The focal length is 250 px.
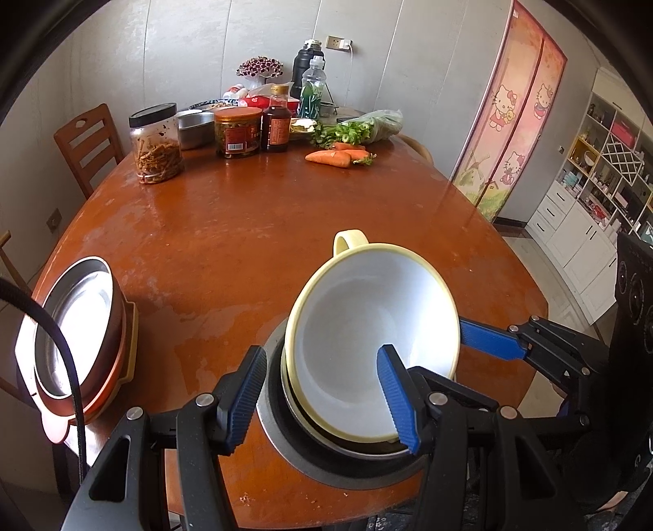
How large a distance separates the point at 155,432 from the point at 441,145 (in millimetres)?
1833

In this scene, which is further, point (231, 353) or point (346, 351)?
point (231, 353)

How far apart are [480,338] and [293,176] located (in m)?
0.39

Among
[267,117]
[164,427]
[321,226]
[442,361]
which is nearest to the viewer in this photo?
[164,427]

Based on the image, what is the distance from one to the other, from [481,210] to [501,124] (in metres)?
0.87

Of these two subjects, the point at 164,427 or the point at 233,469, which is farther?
the point at 233,469

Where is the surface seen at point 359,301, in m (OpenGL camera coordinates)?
(0.023, -0.010, -0.163)

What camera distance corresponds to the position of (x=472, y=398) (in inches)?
3.59

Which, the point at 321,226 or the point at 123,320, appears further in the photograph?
the point at 321,226

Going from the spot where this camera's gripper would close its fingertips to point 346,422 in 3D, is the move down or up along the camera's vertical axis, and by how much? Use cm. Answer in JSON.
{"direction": "down", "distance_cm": 3.7}

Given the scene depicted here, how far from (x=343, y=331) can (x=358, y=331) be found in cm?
1.1

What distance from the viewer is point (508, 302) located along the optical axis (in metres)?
0.30

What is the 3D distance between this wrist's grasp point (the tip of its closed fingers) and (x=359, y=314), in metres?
0.04

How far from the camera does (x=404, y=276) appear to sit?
157 mm

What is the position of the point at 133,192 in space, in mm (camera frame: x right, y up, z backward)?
(-343, 166, -332)

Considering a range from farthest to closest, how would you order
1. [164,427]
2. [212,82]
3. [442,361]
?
[212,82], [442,361], [164,427]

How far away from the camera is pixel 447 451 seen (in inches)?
2.06

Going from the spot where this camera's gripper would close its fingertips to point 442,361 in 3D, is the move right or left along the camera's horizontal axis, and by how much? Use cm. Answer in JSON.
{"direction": "right", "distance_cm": 7.2}

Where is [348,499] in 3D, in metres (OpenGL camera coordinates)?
(0.018, -0.160, -0.136)

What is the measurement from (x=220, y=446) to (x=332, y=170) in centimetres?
47.9

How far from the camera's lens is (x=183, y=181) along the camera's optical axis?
365 mm

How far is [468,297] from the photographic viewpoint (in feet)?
0.96

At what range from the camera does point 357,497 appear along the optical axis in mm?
138

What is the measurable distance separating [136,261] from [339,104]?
1234 millimetres

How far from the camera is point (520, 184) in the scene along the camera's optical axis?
1.78 m

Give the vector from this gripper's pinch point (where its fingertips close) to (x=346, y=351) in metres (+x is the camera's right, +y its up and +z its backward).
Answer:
(0.014, -0.007, -0.022)

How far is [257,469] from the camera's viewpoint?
0.470 ft
